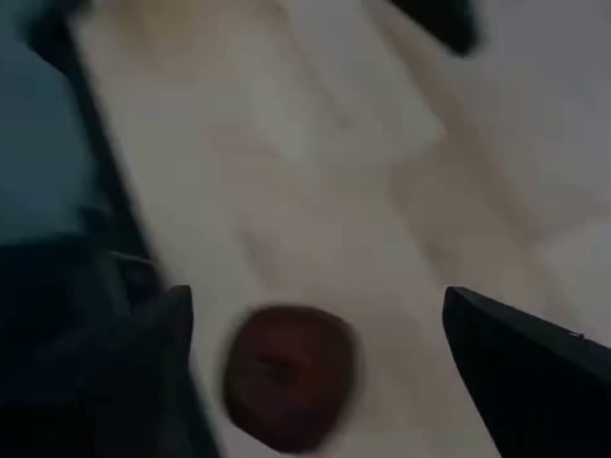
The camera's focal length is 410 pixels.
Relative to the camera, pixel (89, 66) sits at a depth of 12.3in.
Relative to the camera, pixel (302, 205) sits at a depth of 10.0in.
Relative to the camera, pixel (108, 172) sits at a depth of 11.3in.
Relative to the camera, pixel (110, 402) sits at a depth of 2.5in.
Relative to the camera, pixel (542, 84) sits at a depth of 9.5in.
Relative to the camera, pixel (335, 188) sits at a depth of 9.9in.
